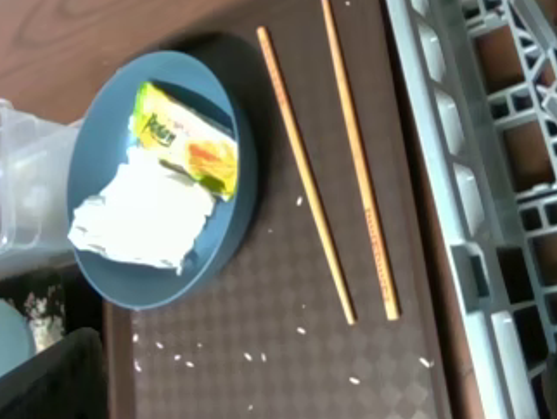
From this vantage point, how far off is the bowl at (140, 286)? Report lengths in cm.
45.2 centimeters
From this vantage point, how far off is the wooden chopstick at (386, 283)? Report lengths in cm.
35.9 centimeters
Exercise: find the lateral displacement from the fingertips to the wooden chopstick at (386, 283). Report lengths in cm.
Right by 4.2 centimeters
Left or right of the claw is the bowl?
Left
